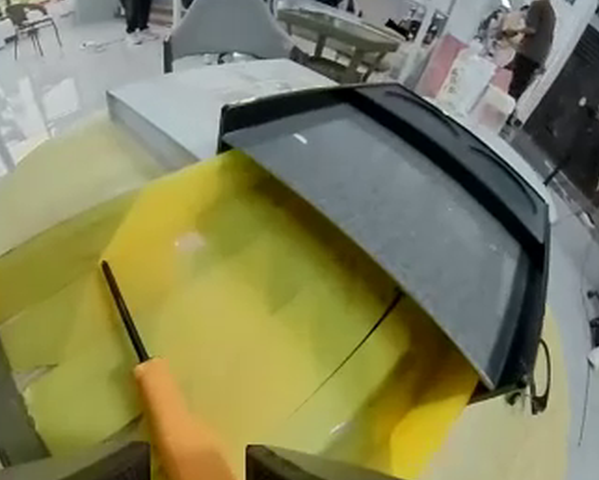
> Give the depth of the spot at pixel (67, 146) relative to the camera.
22.7 cm
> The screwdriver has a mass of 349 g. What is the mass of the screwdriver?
349 g
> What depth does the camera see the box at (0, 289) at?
9.2 cm
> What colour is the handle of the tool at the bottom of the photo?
The handle is orange.
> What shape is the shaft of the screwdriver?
The shaft is long, thin and straight.
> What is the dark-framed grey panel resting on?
A yellow surface
